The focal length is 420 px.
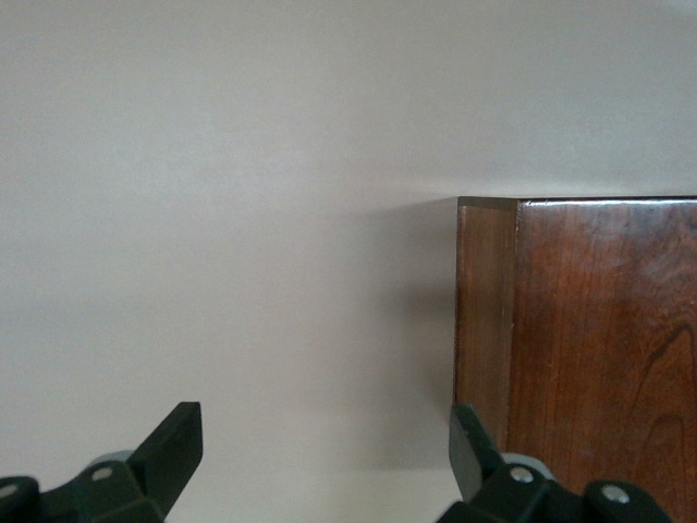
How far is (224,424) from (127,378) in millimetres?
156

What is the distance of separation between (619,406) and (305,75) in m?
0.51

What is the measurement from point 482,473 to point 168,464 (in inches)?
3.55

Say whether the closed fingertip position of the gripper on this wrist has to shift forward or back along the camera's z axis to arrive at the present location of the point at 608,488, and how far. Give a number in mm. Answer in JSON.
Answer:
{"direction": "back", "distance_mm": 67}

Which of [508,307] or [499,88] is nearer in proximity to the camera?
[508,307]

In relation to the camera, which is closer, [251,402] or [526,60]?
[526,60]

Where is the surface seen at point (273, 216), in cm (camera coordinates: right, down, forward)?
(-10.6, -6.8, 57.3)

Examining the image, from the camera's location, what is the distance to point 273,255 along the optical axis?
1.909 ft

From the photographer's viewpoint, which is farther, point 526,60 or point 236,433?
point 236,433

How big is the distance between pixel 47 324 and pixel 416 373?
53.4cm

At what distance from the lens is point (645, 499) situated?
0.306 feet

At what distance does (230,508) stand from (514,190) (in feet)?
2.08

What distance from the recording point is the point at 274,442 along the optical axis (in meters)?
0.63

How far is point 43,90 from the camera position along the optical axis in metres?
0.54

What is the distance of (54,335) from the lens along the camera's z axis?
0.60 metres

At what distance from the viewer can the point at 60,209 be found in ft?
1.87

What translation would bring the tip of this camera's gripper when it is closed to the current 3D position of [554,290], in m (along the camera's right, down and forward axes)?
(0.191, -0.041, 0.209)

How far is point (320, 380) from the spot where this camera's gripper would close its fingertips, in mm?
462

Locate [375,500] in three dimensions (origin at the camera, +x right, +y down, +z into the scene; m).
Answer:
(0.036, 0.362, 0.647)

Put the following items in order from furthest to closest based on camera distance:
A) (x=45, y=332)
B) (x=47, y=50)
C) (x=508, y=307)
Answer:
(x=45, y=332)
(x=47, y=50)
(x=508, y=307)

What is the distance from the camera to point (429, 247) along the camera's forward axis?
58.0cm

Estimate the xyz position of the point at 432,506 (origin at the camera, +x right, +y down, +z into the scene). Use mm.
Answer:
(125, 371, 649)

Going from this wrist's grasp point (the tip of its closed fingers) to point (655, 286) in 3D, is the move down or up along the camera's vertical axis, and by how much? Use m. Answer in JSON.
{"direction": "up", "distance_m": 0.045}

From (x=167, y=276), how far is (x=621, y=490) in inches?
23.11

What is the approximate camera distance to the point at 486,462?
4.50 inches

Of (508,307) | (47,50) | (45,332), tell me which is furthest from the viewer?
(45,332)

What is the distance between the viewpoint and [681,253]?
368mm
